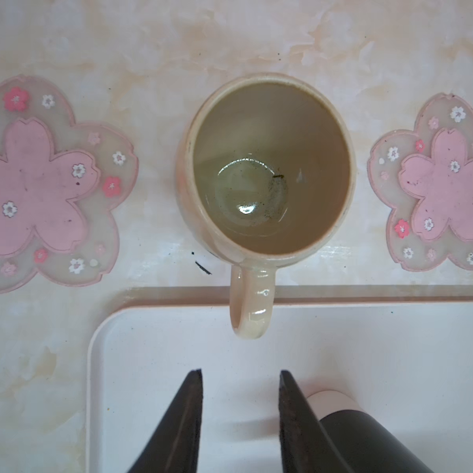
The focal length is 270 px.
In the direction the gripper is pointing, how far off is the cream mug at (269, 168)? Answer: 15.4 cm
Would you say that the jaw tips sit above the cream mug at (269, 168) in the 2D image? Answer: no
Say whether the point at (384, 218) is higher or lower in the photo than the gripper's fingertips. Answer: higher
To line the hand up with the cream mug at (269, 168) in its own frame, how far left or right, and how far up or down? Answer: right: 2.7 cm, up: 3.4 cm
